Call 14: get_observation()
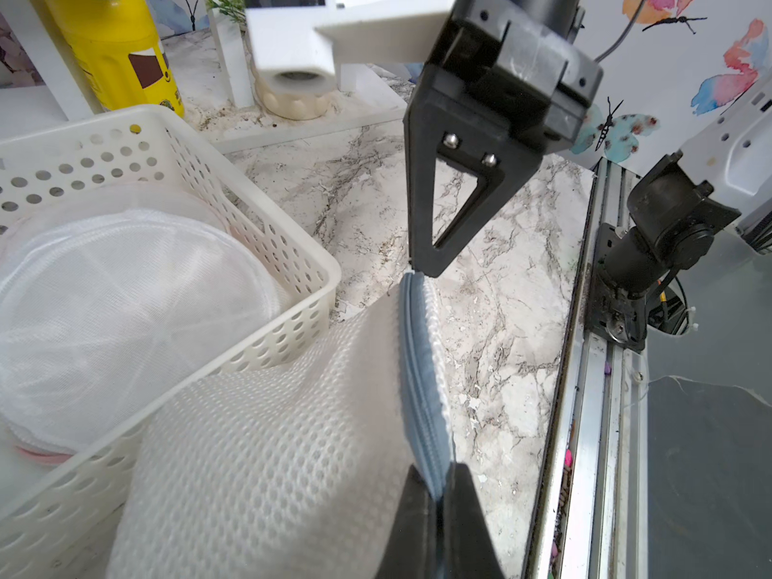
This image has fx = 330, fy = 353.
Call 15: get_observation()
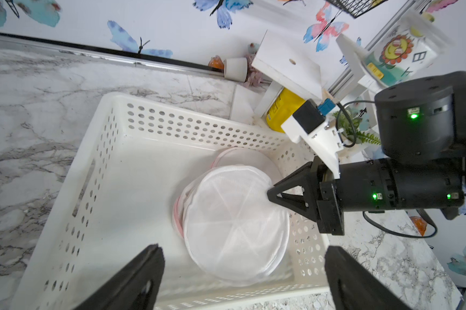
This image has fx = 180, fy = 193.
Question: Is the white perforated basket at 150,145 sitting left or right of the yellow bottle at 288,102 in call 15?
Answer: Left

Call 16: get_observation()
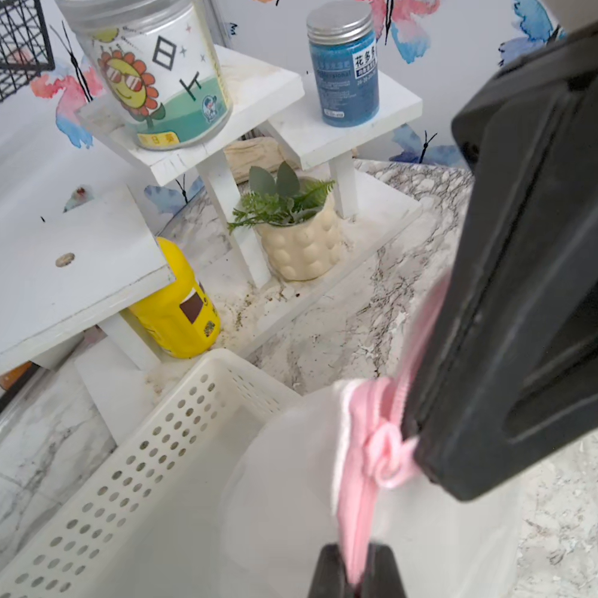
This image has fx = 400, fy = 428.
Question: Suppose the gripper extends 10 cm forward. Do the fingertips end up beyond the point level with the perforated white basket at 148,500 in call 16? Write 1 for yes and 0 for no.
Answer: 0

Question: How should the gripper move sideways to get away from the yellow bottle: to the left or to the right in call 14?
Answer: Right

